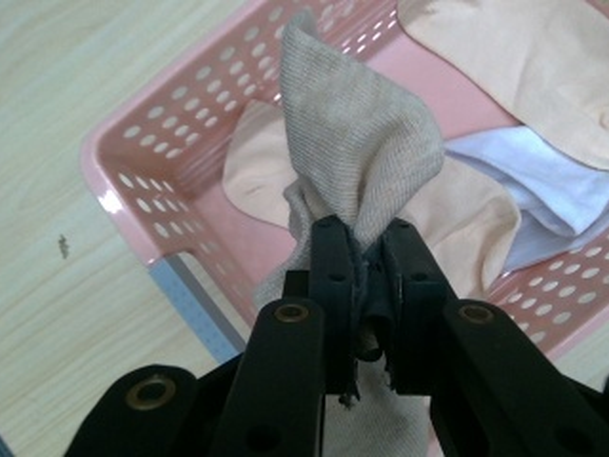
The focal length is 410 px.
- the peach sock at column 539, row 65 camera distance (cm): 25.3
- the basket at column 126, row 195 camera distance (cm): 19.7
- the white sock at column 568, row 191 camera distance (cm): 22.2
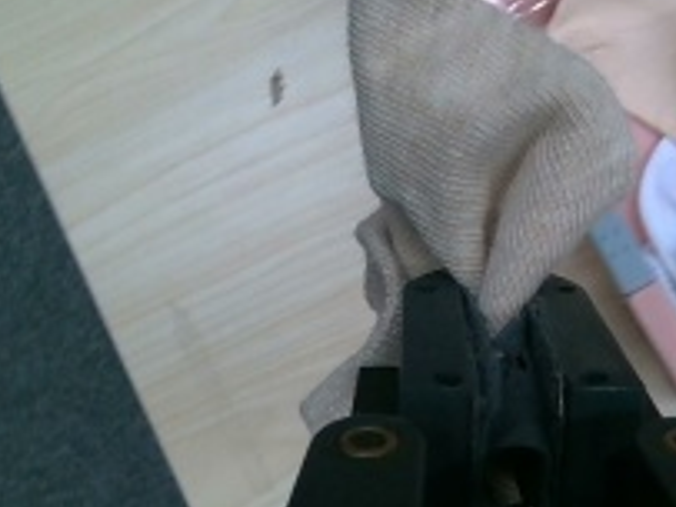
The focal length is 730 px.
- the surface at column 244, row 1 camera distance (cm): 33.4
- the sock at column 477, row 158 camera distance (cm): 9.4
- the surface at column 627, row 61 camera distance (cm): 29.1
